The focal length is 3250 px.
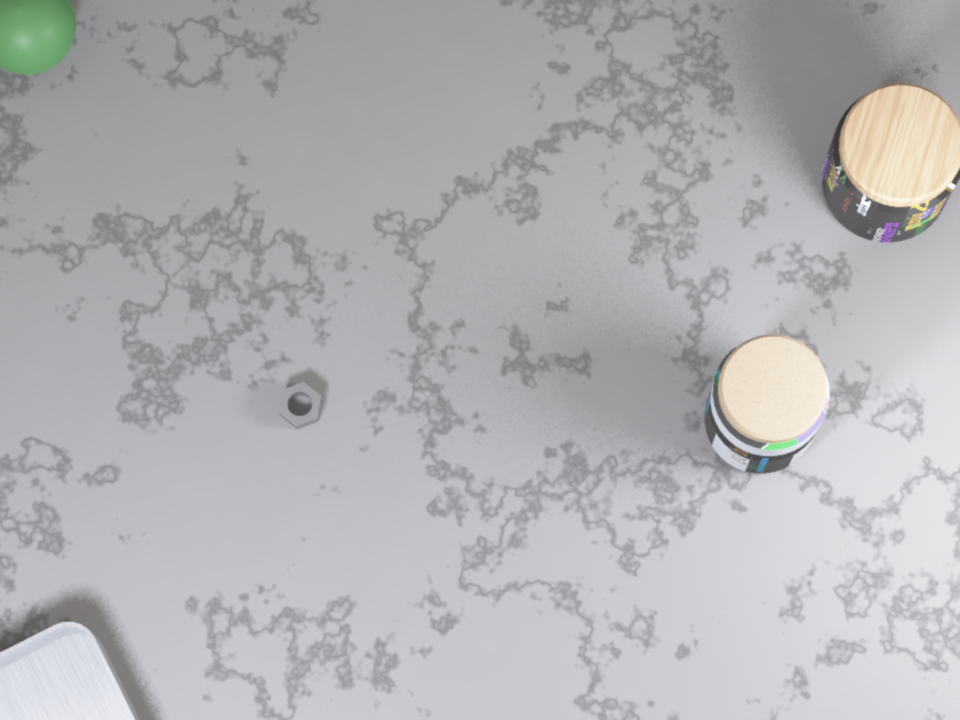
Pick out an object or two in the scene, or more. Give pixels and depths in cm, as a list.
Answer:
- jar [892, 163]: 205.2 cm

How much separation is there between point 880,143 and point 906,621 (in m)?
0.309

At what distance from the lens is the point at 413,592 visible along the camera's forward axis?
2104 mm

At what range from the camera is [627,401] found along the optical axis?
2.128 meters

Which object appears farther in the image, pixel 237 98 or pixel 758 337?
pixel 237 98

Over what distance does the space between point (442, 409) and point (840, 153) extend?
30.8 cm

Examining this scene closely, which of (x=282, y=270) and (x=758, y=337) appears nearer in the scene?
(x=758, y=337)

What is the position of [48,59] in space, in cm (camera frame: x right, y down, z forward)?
(-28.3, -19.7, 213.4)

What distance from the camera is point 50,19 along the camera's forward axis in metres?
2.122

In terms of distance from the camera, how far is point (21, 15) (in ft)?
6.939

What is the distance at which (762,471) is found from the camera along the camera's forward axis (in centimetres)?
210.3

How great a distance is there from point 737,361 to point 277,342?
12.51 inches

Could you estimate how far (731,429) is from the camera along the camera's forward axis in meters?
2.024

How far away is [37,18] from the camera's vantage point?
211.7cm

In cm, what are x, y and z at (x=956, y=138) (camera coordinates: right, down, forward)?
(30.1, -14.0, 205.5)

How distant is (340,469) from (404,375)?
0.246ft

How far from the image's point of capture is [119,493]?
83.43 inches

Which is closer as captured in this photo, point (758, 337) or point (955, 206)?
point (758, 337)
